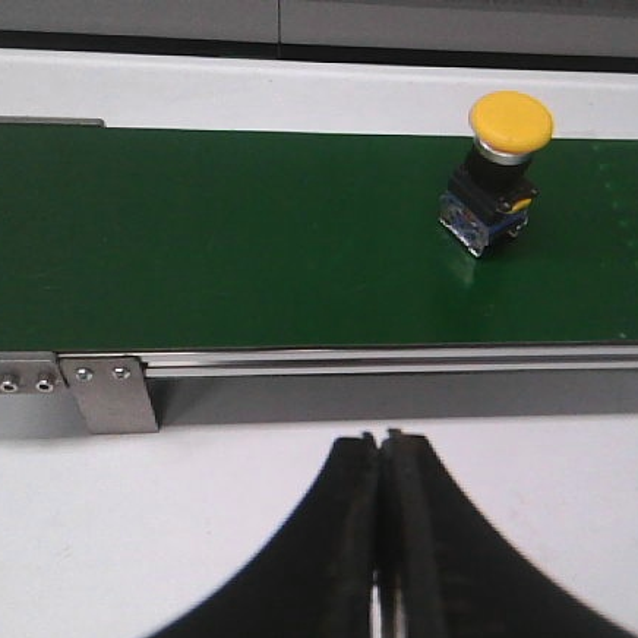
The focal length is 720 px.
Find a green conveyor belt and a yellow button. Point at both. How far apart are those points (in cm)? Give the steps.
Green conveyor belt: pixel (70, 237), depth: about 34.9 cm
Yellow button: pixel (509, 120), depth: about 31.4 cm
Gap in the image plane: about 21.1 cm
Depth gap = 34.9 - 31.4 = 3.5 cm
Total distance = sqrt(gap in the image plane^2 + depth gap^2) = sqrt(21.1^2 + 3.5^2) = 21.4 cm
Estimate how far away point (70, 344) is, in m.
0.313
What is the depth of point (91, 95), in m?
0.511
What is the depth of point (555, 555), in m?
0.353
